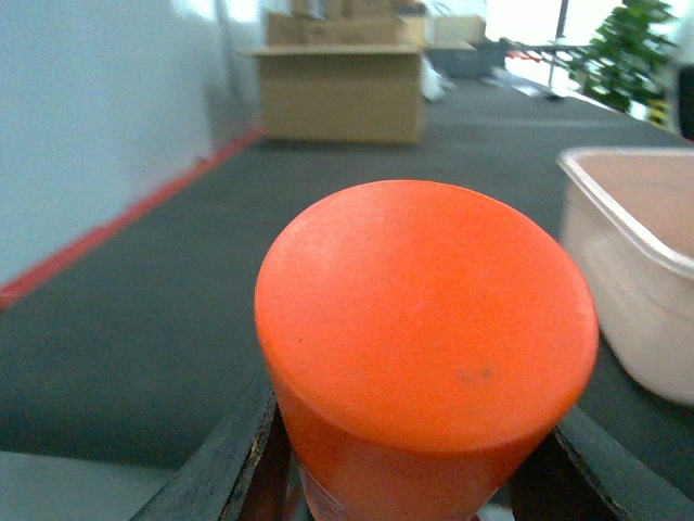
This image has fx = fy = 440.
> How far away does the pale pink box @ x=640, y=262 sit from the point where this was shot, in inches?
14
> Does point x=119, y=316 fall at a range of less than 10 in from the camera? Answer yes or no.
no
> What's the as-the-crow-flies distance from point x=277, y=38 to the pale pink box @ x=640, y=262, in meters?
1.14
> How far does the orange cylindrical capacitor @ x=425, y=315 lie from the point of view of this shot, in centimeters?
6
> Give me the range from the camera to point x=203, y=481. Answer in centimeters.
6
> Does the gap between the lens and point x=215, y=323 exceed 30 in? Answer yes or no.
no
